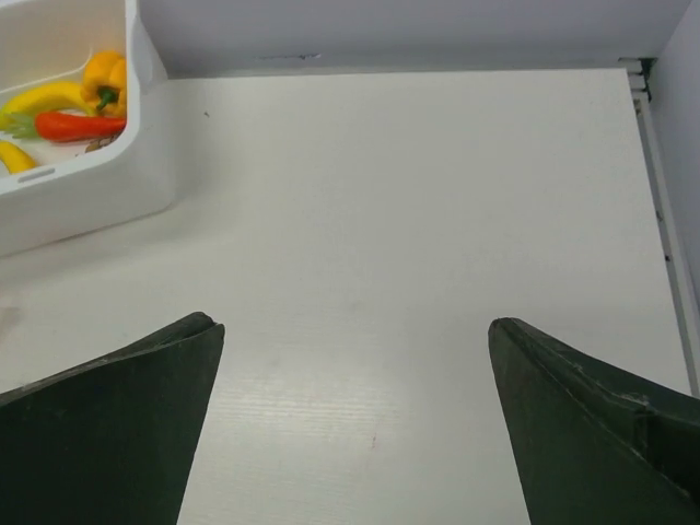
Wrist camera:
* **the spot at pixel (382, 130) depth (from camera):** 0.62m
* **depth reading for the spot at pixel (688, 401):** 0.08m
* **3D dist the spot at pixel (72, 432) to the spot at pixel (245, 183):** 0.56m
